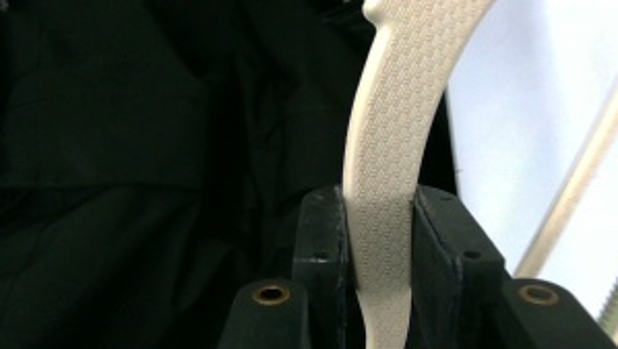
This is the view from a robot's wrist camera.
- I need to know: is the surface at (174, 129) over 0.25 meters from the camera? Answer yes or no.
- Yes.
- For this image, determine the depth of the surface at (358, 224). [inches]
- Around 3.3 inches.
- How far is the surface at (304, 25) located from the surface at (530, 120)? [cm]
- Around 20.0 centimeters.
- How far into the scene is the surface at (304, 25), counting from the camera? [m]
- Around 0.375 meters.
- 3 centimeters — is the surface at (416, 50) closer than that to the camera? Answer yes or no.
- No.
